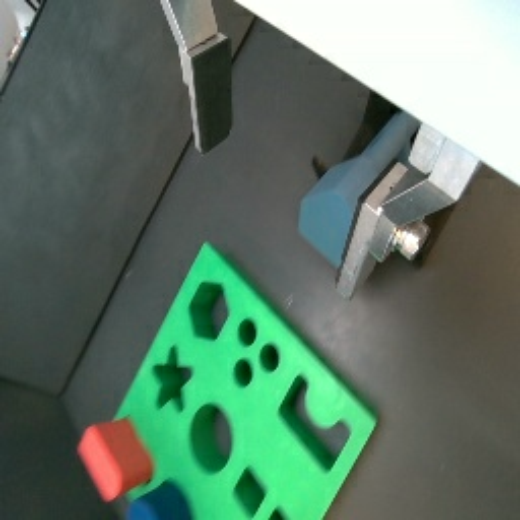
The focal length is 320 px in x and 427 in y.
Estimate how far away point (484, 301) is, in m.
0.300
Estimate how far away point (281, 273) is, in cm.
38.5
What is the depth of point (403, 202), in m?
0.099
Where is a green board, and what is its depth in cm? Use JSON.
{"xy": [234, 409], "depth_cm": 33.0}
